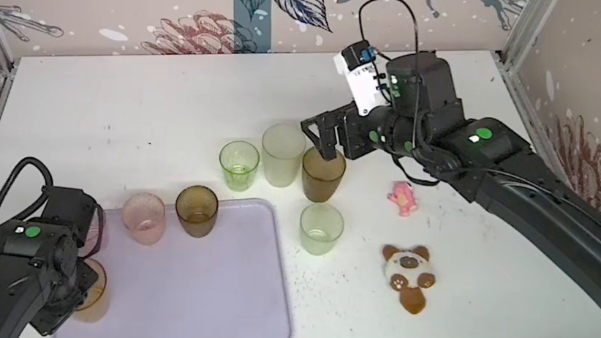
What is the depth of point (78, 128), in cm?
110.1
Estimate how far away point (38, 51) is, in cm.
125.3
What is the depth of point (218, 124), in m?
1.103
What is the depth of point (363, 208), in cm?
98.1
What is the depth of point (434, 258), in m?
0.924
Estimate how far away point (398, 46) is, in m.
1.251
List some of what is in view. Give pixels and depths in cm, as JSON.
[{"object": "small pink toy", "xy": [401, 194], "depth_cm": 97.5}, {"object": "brown white bear toy", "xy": [410, 271], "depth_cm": 87.6}, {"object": "pale green short glass", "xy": [320, 224], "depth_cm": 94.1}]
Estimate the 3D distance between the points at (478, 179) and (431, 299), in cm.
42.0
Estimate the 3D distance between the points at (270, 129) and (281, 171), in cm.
8.3
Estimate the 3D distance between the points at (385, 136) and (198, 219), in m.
0.419
